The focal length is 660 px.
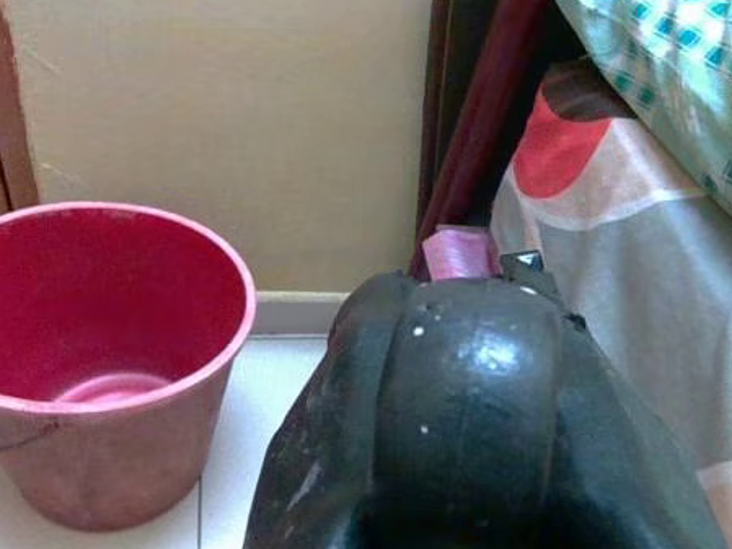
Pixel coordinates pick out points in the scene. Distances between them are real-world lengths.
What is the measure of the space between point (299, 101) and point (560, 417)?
72.3 centimetres

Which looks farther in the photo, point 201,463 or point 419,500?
point 201,463

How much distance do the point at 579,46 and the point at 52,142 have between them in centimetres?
57.0

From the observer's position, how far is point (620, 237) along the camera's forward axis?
0.464m

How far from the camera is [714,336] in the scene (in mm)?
382

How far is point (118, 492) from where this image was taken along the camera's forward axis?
28.08 inches

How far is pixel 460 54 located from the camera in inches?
26.42

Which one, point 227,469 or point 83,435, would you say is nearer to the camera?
point 83,435

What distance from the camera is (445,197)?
28.37 inches

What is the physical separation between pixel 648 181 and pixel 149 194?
0.587m

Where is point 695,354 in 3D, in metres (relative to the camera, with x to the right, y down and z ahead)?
(0.200, 0.048, 0.393)

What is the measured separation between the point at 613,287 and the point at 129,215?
20.20 inches

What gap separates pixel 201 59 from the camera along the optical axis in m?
0.702

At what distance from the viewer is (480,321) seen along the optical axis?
0.205 ft

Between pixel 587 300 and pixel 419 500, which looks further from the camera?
pixel 587 300

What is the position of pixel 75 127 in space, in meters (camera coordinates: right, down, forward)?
(-0.318, -0.162, 0.747)

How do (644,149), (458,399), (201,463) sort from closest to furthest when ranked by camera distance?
(458,399)
(644,149)
(201,463)

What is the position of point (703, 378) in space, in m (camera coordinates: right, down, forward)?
(0.200, 0.062, 0.384)

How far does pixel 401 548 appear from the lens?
0.059 m

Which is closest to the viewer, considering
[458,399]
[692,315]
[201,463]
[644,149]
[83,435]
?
[458,399]

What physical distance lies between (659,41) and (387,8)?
1.035ft

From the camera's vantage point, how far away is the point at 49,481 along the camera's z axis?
684 millimetres

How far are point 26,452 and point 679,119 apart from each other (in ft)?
2.042
